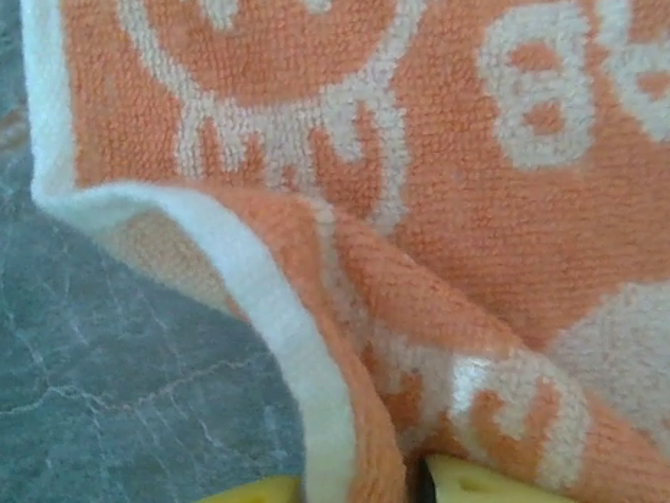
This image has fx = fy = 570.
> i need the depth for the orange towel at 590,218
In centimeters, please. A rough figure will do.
Approximately 9 cm.
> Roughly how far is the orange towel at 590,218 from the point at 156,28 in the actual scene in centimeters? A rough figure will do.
My estimate is 8 cm.
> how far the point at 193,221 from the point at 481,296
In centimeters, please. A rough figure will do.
About 4 cm, straight-line.
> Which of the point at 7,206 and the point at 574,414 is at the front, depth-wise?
It's the point at 574,414.
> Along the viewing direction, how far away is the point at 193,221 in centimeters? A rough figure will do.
8 cm, roughly.
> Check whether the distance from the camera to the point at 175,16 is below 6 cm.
nope
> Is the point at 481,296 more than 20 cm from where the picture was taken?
nope
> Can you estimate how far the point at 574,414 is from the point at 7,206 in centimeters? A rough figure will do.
~10 cm
